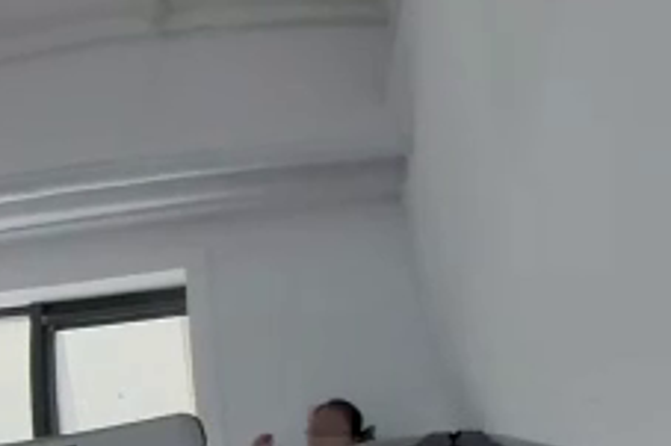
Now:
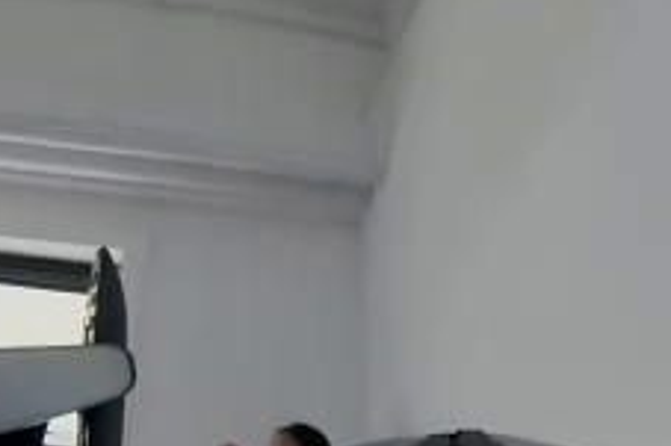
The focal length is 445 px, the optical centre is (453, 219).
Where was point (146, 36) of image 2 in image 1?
[159, 68]
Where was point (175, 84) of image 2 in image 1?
[197, 105]
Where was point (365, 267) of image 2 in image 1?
[414, 235]
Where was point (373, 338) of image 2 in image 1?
[435, 300]
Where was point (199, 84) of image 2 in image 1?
[220, 99]
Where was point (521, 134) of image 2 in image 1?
[528, 69]
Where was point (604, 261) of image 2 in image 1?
[625, 166]
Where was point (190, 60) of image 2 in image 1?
[206, 79]
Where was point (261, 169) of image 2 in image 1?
[296, 164]
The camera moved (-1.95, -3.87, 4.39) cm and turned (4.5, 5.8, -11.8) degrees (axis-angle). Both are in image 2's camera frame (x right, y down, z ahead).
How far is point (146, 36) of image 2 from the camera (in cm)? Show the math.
Same point in image 1: (159, 68)
Lens distortion: too large to triangulate
Depth by eye ≈ 189.5 cm
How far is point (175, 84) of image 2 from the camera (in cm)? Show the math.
Same point in image 1: (197, 105)
Lens distortion: too large to triangulate
Depth by eye ≈ 187.8 cm
